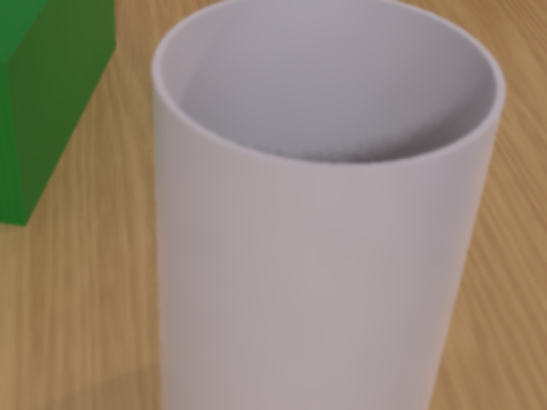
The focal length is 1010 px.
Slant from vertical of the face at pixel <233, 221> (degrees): 0
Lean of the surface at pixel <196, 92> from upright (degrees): 0
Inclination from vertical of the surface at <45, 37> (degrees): 0
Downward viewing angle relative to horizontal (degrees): 38
